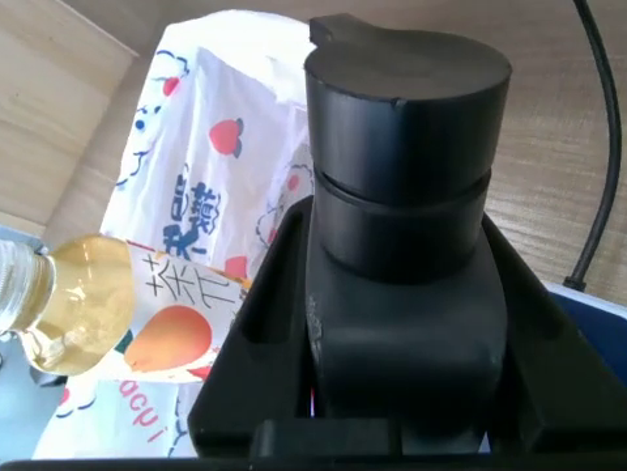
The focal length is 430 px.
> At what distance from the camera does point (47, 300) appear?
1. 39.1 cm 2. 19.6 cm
2.
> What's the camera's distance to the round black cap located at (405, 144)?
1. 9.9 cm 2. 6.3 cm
2.
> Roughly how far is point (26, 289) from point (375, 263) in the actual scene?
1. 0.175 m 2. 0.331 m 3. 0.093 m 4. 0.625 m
1.
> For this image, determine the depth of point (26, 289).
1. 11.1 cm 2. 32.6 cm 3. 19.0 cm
3.
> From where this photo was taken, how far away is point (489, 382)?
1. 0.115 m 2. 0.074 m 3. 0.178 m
2.
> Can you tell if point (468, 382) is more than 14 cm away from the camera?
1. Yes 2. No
2.
